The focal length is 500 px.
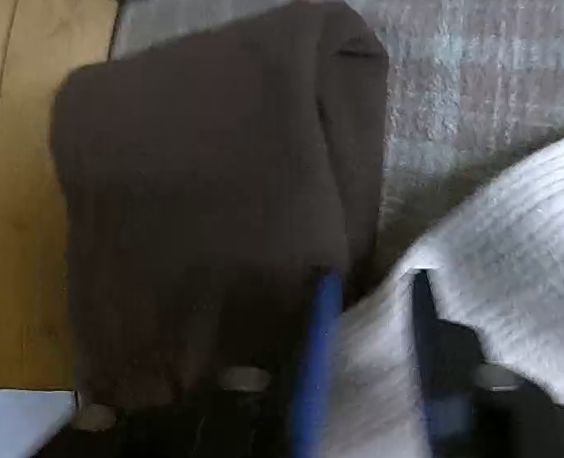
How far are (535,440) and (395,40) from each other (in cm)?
15.4

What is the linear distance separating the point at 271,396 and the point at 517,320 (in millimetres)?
84

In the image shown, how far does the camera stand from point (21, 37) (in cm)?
33.1

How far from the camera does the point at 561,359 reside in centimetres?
12.4

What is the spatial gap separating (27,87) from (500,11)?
0.342 meters

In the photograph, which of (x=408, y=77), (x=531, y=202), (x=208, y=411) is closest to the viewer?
(x=208, y=411)

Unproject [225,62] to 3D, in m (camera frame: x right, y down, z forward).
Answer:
(-0.024, -0.067, 0.196)

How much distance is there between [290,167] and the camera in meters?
0.179

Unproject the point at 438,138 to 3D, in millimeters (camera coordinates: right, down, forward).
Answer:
(53, -30, 163)

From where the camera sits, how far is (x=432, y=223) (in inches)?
6.58

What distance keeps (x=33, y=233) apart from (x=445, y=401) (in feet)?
1.271

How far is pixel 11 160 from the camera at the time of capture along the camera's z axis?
35.4 cm

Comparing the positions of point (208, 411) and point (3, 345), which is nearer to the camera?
point (208, 411)

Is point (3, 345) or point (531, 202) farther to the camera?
point (3, 345)

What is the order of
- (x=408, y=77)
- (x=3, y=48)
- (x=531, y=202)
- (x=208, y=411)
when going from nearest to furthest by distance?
(x=208, y=411)
(x=531, y=202)
(x=408, y=77)
(x=3, y=48)

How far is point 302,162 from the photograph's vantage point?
6.94 inches

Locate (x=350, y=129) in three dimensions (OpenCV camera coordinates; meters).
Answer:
(0.024, -0.035, 0.175)

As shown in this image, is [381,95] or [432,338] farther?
[381,95]

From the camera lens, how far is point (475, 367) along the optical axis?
8.3 centimetres

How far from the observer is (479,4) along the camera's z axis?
0.485 ft

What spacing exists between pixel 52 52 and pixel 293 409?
14.42 inches

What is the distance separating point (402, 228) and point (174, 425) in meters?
0.120

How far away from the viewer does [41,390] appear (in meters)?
0.433
